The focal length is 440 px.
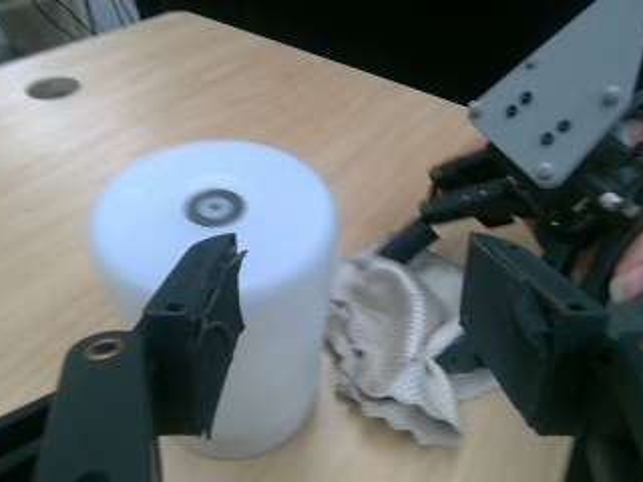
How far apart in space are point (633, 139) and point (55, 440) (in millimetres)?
226

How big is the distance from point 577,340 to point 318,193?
0.344ft

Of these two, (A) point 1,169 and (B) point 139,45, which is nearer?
(A) point 1,169

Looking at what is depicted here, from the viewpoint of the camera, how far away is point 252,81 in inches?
18.32

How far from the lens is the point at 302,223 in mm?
145

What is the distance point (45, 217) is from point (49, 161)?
0.230ft

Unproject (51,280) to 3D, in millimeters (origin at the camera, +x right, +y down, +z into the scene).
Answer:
(-168, 24, 264)

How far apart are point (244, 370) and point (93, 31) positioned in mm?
1751

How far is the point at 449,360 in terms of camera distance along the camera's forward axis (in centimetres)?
22.3

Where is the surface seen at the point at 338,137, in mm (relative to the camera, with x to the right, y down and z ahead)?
(15, -95, 400)

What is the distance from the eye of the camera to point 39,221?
29.7cm

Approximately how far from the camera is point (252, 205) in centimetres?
14.9

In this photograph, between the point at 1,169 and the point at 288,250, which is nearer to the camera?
the point at 288,250

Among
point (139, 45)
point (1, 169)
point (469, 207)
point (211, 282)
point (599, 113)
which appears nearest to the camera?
point (211, 282)

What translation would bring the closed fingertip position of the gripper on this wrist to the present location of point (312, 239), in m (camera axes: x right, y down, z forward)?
(-0.008, -0.008, 0.027)

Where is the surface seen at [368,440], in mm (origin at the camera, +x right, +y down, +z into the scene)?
(23, 98, 214)

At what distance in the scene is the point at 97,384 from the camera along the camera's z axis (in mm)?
61

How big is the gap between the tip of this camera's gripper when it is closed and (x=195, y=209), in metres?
0.06

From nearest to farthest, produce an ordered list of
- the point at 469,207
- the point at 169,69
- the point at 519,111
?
the point at 519,111 → the point at 469,207 → the point at 169,69

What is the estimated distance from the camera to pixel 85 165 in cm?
34.4

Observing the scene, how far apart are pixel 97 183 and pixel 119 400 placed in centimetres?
31.5

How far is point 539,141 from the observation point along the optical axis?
0.608 ft

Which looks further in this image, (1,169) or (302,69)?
(302,69)

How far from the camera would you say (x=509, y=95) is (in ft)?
0.63

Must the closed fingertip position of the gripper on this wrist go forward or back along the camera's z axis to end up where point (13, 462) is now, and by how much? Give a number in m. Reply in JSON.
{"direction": "back", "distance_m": 0.054}

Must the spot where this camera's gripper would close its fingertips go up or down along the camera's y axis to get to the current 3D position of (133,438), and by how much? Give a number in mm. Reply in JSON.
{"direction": "down", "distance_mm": 17}

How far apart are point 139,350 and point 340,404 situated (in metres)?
0.17
